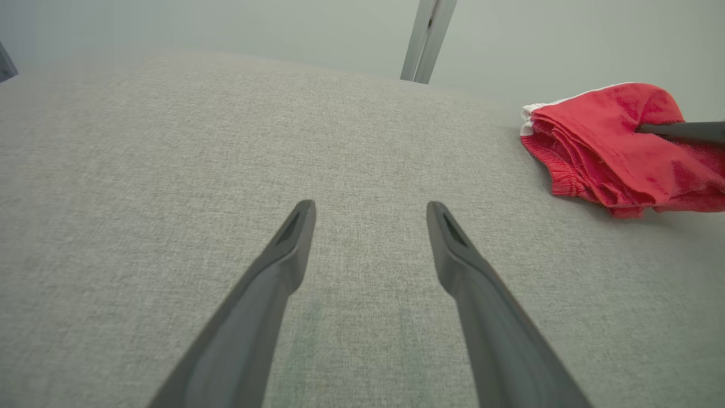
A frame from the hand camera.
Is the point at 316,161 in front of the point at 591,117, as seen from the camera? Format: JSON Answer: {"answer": true}
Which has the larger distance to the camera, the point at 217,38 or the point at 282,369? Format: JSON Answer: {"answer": "point at 217,38"}
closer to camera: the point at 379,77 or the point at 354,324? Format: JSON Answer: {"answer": "point at 354,324"}
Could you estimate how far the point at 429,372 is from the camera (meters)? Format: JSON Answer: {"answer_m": 0.132}
